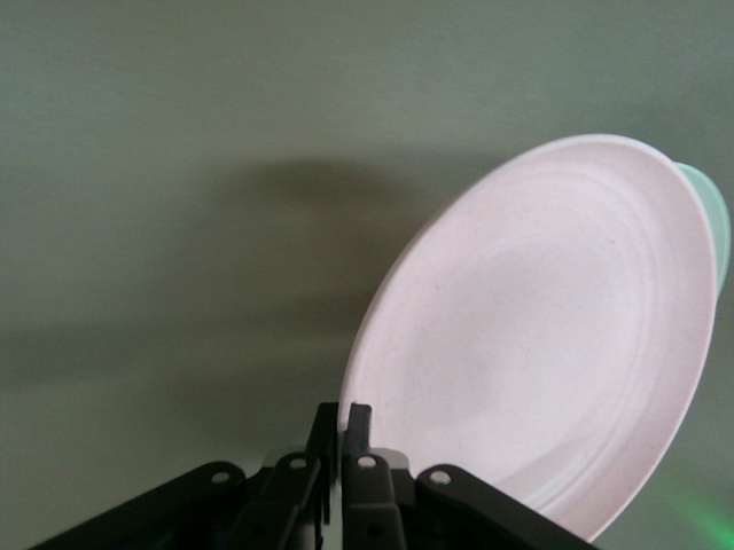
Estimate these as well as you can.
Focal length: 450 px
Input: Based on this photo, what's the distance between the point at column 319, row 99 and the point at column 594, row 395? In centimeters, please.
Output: 22 cm
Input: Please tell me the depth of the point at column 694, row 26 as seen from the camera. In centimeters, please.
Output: 32 cm
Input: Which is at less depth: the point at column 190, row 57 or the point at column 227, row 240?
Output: the point at column 190, row 57
